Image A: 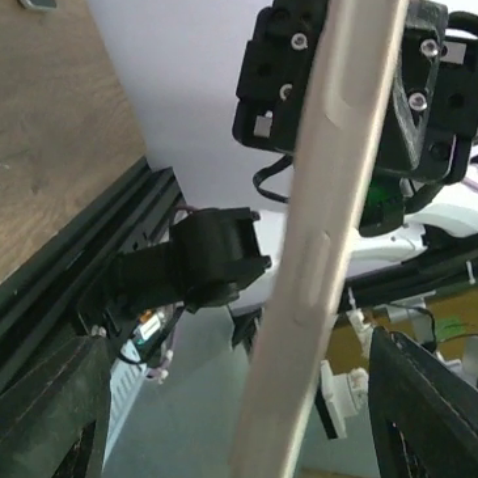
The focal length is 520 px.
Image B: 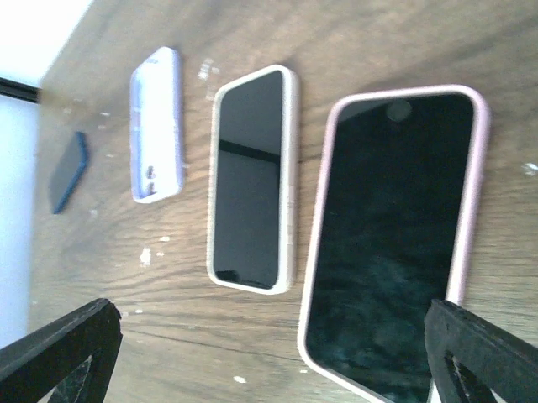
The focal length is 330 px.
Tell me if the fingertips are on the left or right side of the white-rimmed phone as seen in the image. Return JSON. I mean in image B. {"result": "left"}
